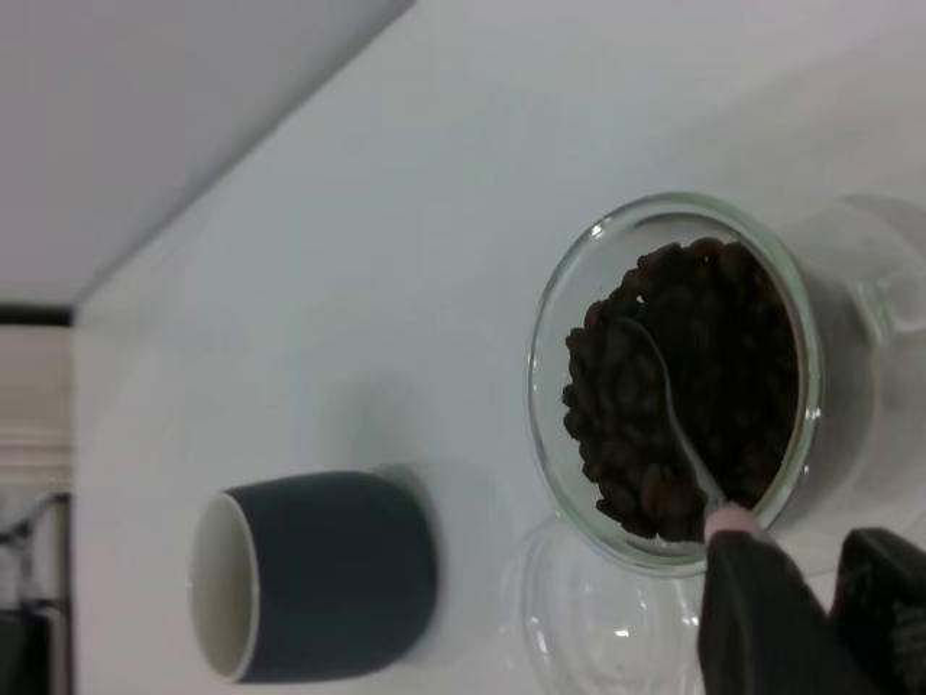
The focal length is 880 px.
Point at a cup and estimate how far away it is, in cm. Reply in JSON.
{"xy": [313, 568], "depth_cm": 36.1}
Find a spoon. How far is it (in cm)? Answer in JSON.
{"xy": [705, 478], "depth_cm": 21.0}
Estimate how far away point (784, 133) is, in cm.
27.2
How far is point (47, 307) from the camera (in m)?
0.930
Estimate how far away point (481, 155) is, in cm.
39.2
